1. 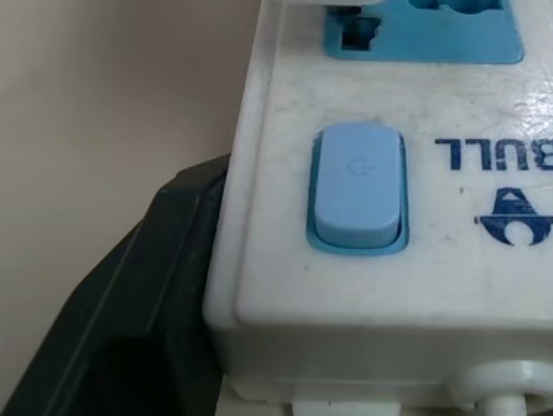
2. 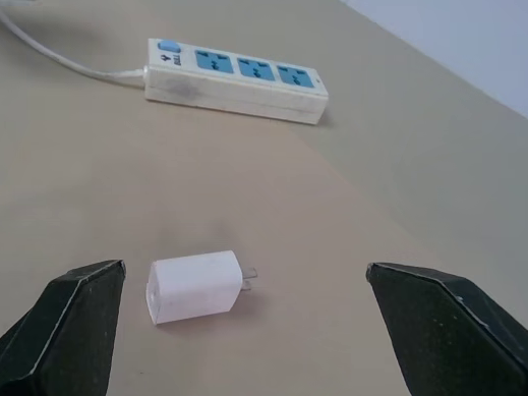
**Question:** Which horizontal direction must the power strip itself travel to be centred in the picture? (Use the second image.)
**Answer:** right

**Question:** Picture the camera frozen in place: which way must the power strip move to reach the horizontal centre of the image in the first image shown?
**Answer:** left

